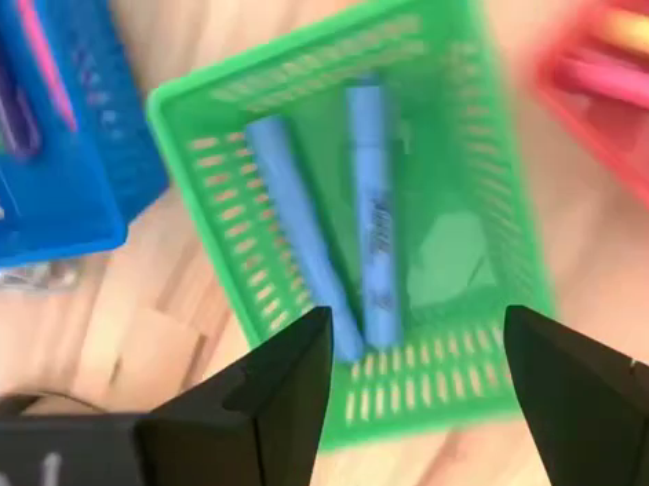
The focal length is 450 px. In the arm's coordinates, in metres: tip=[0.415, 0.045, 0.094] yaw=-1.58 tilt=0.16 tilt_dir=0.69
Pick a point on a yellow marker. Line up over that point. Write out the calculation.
Yellow marker: at (637, 33)
Spot straight below the gripper: (427, 242)
Offset right in the picture: about 0.074 m
Offset up in the picture: about 0.085 m
Picture right, in the arm's axes = (cos(yaw), sin(yaw)) = (cos(-1.58), sin(-1.58)) = (-0.009, -1.000)
Picture up, in the arm's axes = (-sin(yaw), cos(yaw)) = (1.000, -0.009)
Move = offset right * picture right + offset up * picture up = 0.074 * (-0.009, -1.000) + 0.085 * (1.000, -0.009) = (0.084, -0.075) m
Target = tip + move = (0.415, 0.045) + (0.084, -0.075) = (0.499, -0.030) m
Distance to move = sqrt(0.084^2 + (-0.075)^2) = 0.113 m
Already lined up (within 0.02 m)? 0.113 >= 0.02, so no
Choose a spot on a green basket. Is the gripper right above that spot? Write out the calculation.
Green basket: at (431, 384)
Spot straight below the gripper: (427, 242)
Offset right in the picture: about 0.003 m
Offset up in the picture: about -0.055 m
Picture right, in the arm's axes = (cos(yaw), sin(yaw)) = (cos(-1.58), sin(-1.58)) = (-0.009, -1.000)
Picture up, in the arm's axes = (-sin(yaw), cos(yaw)) = (1.000, -0.009)
Move = offset right * picture right + offset up * picture up = 0.003 * (-0.009, -1.000) + (-0.055) * (1.000, -0.009) = (-0.055, -0.003) m
Target = tip + move = (0.415, 0.045) + (-0.055, -0.003) = (0.360, 0.042) m
Distance to move = sqrt((-0.055)^2 + (-0.003)^2) = 0.055 m
Lined up (within 0.02 m)? 0.055 >= 0.02, so no
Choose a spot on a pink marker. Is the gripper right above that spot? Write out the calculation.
Pink marker: at (597, 75)
Spot straight below the gripper: (427, 242)
Offset right in the picture: about 0.062 m
Offset up in the picture: about 0.071 m
Picture right, in the arm's axes = (cos(yaw), sin(yaw)) = (cos(-1.58), sin(-1.58)) = (-0.009, -1.000)
Picture up, in the arm's axes = (-sin(yaw), cos(yaw)) = (1.000, -0.009)
Move = offset right * picture right + offset up * picture up = 0.062 * (-0.009, -1.000) + 0.071 * (1.000, -0.009) = (0.070, -0.063) m
Target = tip + move = (0.415, 0.045) + (0.070, -0.063) = (0.485, -0.018) m
Distance to move = sqrt(0.070^2 + (-0.063)^2) = 0.094 m
Lined up (within 0.02 m)? 0.094 >= 0.02, so no
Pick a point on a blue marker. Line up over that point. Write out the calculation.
Blue marker: at (266, 132)
Spot straight below the gripper: (427, 242)
Offset right in the picture: about -0.068 m
Offset up in the picture: about 0.050 m
Picture right, in the arm's axes = (cos(yaw), sin(yaw)) = (cos(-1.58), sin(-1.58)) = (-0.009, -1.000)
Picture up, in the arm's axes = (-sin(yaw), cos(yaw)) = (1.000, -0.009)
Move = offset right * picture right + offset up * picture up = -0.068 * (-0.009, -1.000) + 0.050 * (1.000, -0.009) = (0.051, 0.068) m
Target = tip + move = (0.415, 0.045) + (0.051, 0.068) = (0.466, 0.113) m
Distance to move = sqrt(0.051^2 + 0.068^2) = 0.085 m
Already lined up (within 0.02 m)? 0.085 >= 0.02, so no
